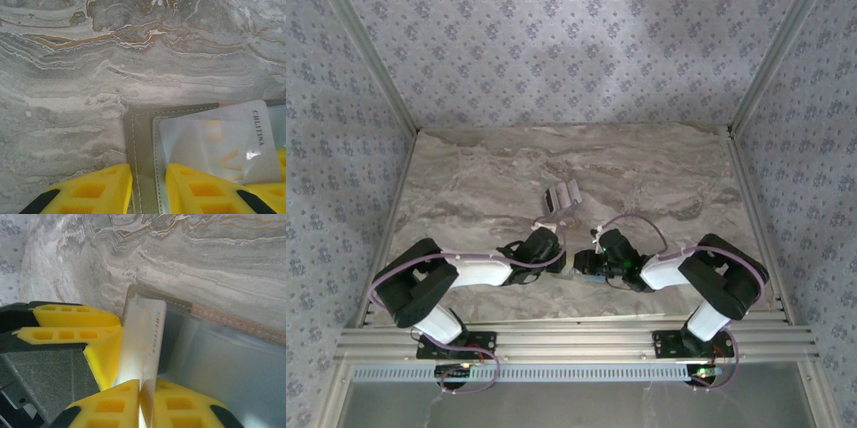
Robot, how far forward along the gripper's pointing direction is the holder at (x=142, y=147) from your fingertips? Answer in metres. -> About 0.009 m.
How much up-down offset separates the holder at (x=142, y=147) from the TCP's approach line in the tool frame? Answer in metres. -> 0.010 m up.
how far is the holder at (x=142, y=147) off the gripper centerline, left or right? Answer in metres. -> 0.003 m left.
